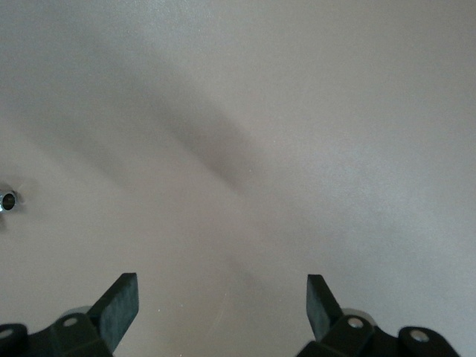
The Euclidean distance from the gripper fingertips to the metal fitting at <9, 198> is 210 millimeters.
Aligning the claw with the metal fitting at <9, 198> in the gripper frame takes 188 millimeters left and 40 millimeters up.
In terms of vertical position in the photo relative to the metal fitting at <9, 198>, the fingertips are further down.
